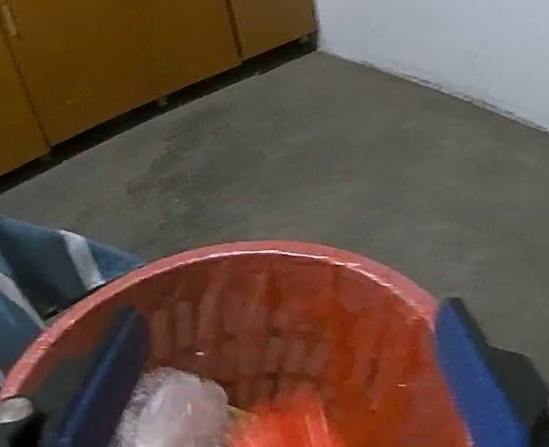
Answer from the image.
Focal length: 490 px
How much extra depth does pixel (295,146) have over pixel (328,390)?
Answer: approximately 3.4 ft
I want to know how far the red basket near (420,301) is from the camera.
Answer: approximately 0.9 ft
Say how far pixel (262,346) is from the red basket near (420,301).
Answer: approximately 0.5 ft
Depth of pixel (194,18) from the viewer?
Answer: approximately 5.4 ft
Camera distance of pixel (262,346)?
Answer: approximately 1.2 ft
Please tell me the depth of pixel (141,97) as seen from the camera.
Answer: approximately 5.5 ft
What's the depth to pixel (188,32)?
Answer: approximately 5.4 ft
